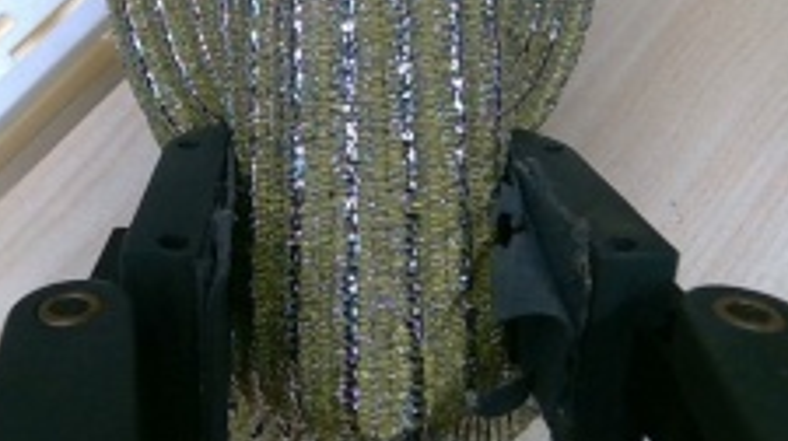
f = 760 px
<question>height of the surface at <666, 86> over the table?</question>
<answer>0.000 meters.</answer>
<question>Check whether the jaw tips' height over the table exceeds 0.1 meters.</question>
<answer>No.</answer>
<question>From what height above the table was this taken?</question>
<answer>0.169 meters.</answer>
